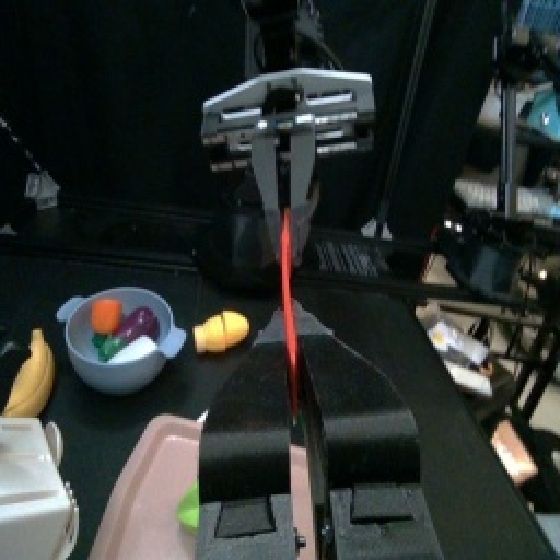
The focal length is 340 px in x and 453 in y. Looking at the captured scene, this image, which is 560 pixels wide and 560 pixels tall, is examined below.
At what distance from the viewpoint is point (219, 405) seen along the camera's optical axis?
0.294ft

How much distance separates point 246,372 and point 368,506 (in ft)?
0.141

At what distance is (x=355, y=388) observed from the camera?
0.088 meters

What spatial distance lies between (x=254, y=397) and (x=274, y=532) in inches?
1.01

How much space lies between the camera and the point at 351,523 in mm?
72

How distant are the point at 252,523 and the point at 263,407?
2.0 cm

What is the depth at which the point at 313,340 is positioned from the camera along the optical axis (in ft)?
0.367

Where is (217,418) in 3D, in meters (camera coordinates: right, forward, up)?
(-0.014, 0.085, -0.026)

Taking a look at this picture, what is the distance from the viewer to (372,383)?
9.0 centimetres

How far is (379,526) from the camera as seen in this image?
0.233 ft

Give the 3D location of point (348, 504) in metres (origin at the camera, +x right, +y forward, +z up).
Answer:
(0.016, 0.073, -0.036)

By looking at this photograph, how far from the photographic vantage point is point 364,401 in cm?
8.4

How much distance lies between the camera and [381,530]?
0.071 m

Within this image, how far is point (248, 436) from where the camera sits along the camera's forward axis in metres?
0.079

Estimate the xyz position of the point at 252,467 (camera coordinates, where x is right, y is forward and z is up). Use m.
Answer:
(-0.005, 0.075, -0.031)
